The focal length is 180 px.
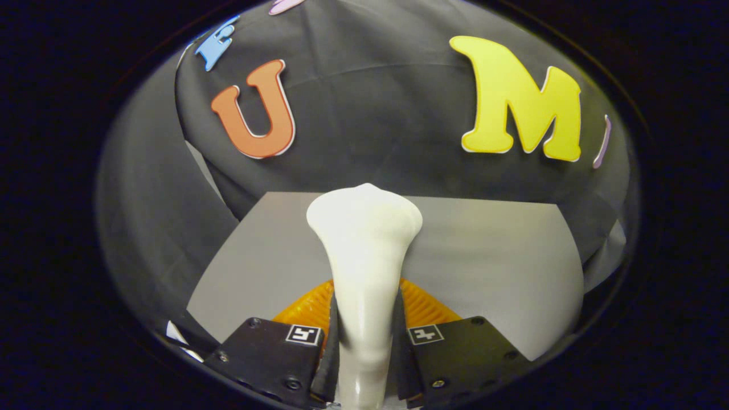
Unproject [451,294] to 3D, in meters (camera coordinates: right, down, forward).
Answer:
(0.061, 0.075, 0.113)

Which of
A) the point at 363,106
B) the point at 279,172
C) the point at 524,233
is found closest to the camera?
the point at 524,233

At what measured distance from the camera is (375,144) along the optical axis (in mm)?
358

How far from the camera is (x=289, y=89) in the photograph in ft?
0.916

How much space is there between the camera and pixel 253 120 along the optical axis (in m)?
0.338

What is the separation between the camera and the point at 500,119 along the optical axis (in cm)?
23.4

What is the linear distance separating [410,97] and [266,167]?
421 mm

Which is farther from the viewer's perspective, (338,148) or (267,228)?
(338,148)

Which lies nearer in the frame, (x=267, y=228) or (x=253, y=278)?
(x=253, y=278)

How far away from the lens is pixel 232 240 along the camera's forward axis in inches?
7.49

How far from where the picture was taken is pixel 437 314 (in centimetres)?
8.1

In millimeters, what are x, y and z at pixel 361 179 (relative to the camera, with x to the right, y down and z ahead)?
(-18, -75, 426)

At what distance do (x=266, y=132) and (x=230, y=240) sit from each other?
0.324 metres

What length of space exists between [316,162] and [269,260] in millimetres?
314

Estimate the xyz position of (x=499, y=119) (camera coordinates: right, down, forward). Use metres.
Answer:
(0.241, -0.187, 0.234)

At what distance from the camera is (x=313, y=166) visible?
0.424 metres

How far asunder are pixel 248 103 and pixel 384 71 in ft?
1.090

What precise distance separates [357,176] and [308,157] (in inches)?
5.05

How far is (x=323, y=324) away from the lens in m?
0.074

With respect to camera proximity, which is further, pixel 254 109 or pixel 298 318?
pixel 254 109

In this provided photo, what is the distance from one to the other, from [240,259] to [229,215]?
23.78 inches

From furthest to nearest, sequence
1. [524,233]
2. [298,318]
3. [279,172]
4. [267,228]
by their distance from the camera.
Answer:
[279,172], [267,228], [524,233], [298,318]

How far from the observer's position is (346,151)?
38.1 centimetres
